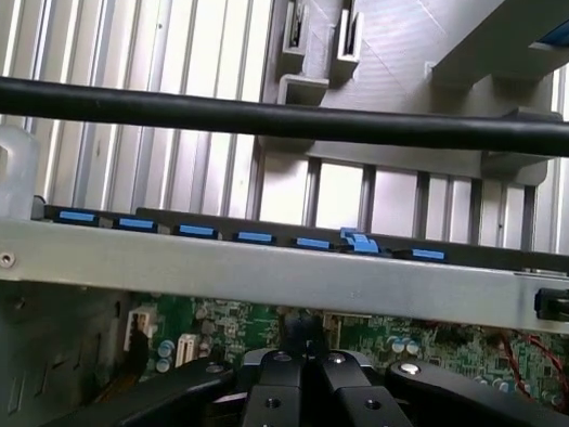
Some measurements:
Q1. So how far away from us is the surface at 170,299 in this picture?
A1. ~10.6 inches.

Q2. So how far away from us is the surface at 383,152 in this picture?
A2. ~12.0 inches.

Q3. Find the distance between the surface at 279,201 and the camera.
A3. ~11.8 inches.

